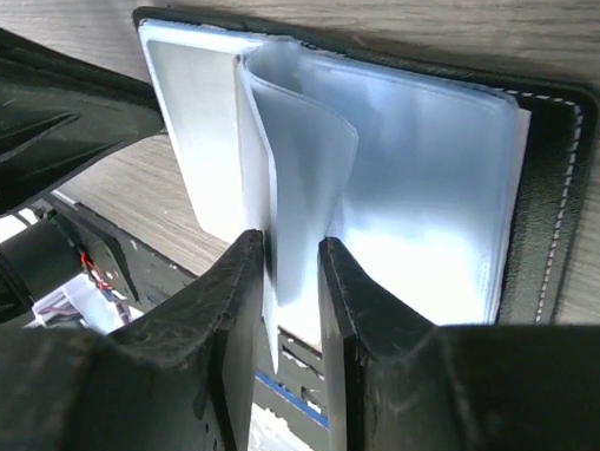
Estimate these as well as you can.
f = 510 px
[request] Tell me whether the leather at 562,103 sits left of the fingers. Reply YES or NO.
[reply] NO
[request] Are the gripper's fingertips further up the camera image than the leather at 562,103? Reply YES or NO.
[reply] NO
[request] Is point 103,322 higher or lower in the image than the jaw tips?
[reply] lower
